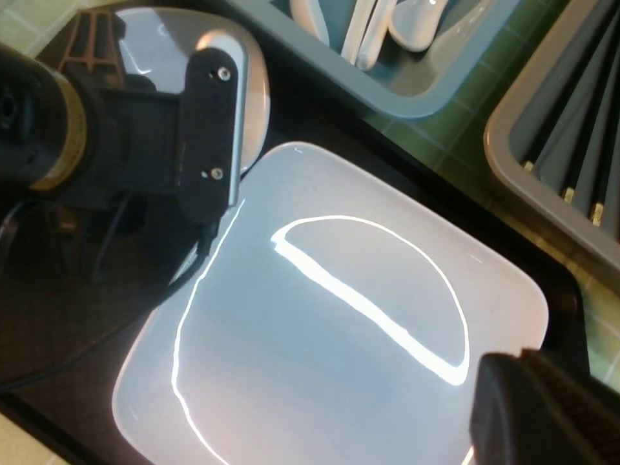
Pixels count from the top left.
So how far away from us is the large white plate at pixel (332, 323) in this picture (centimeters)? 40.4 centimeters.
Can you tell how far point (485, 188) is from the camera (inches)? 17.3 inches.
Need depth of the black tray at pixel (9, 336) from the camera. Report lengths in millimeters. 380 millimeters.
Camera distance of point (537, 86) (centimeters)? 36.4 centimeters.
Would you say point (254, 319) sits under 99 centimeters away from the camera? Yep.
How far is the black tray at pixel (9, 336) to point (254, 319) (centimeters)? 15.9 centimeters.
